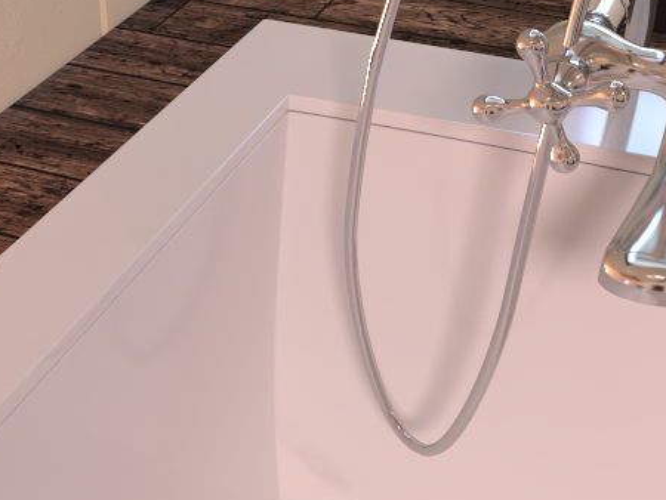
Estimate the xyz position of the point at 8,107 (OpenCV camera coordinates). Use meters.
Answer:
(-0.64, -0.28, 2.53)

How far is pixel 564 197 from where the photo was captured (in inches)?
42.5

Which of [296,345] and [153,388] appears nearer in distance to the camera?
[153,388]

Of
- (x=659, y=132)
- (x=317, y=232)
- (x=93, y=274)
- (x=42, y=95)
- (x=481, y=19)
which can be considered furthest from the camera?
(x=481, y=19)

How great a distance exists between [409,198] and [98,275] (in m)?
0.34

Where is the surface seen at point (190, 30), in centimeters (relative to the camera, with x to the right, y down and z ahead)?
(-31, -48, 286)

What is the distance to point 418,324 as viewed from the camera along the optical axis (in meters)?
1.17

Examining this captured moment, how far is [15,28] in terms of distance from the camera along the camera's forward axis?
97.6 inches

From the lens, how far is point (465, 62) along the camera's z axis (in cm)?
118

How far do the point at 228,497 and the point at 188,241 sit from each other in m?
0.29

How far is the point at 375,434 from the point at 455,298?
161mm

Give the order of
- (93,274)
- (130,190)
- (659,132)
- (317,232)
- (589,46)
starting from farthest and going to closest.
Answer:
(317,232), (659,132), (130,190), (93,274), (589,46)

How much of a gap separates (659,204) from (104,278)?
0.36 meters

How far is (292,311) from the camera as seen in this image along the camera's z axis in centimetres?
121

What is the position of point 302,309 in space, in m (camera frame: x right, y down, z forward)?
(-0.03, 0.05, 1.20)

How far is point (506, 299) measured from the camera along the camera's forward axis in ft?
2.99

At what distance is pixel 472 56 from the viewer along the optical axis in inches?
46.9

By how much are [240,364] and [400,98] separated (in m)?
0.27

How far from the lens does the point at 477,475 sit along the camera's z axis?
3.95 ft

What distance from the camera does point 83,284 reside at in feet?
2.86

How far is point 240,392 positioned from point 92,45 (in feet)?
5.80

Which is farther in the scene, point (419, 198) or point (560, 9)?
point (560, 9)

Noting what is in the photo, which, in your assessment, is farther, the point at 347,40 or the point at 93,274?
the point at 347,40
